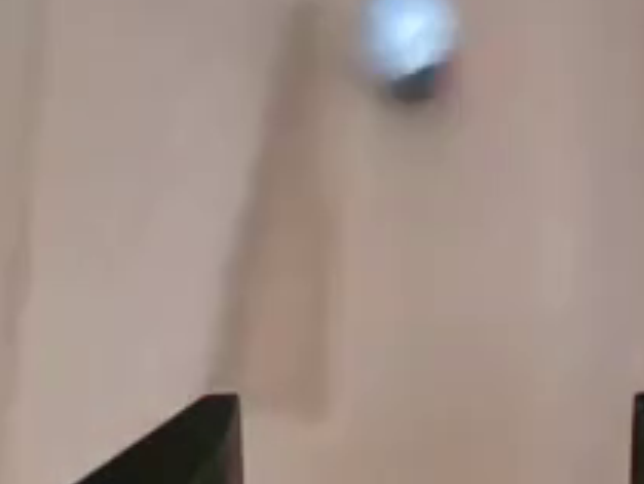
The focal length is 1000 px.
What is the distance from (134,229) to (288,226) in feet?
0.133

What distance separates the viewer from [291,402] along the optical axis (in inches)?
9.88

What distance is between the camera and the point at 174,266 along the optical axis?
258 millimetres

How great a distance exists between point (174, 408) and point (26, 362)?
0.042 meters

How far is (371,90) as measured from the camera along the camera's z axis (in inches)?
10.07

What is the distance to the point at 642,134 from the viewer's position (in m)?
0.243

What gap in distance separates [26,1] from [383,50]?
0.113m

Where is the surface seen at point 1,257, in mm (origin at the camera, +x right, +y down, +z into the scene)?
(-84, 4, 266)

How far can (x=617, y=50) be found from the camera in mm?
247

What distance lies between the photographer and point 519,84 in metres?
0.250

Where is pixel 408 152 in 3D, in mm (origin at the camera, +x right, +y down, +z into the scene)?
(22, -22, 252)

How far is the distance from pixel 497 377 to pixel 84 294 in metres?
0.108

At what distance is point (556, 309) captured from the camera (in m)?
0.241

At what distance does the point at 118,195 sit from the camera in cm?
26.3

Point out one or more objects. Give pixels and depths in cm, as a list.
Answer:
- bottle (408,32): 21.8 cm
